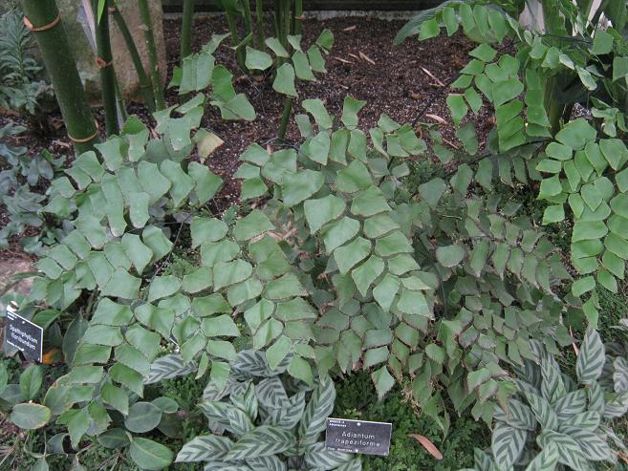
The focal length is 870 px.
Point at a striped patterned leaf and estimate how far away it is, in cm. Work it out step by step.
Pixel: (261, 442)
Edge pixels: (227, 455), (293, 435)
Apparent span = sqrt((293 - 227)^2 + (455 - 435)^2) = 69 px
Physical span: about 11.0 cm
Distance = focal length * physical span / apparent span = 870 * 11.0 / 69 = 138.7 cm
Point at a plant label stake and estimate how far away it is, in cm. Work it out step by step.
Pixel: (358, 437)
Edge pixels: (326, 433), (389, 439)
Apparent span = sqrt((389 - 326)^2 + (439 - 433)^2) = 63 px
Physical span: about 10.2 cm
Distance = focal length * physical span / apparent span = 870 * 10.2 / 63 = 140.9 cm
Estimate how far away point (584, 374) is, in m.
1.525
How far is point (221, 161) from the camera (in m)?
1.869
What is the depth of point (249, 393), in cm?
143.9
